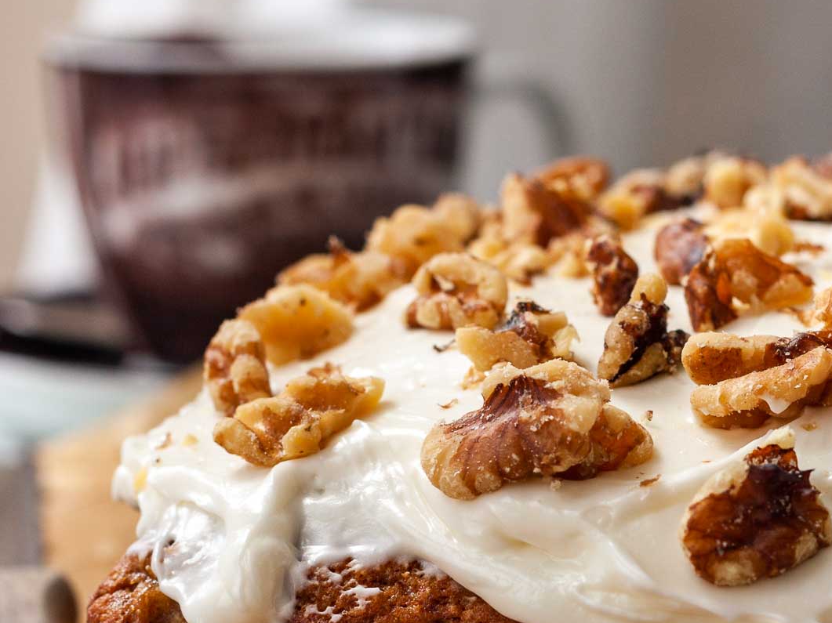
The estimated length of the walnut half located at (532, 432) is 0.026 m.
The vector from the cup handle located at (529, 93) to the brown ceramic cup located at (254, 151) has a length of 0.088 m.
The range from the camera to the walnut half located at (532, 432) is 0.304 m.
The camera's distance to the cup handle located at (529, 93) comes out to 0.588 m.
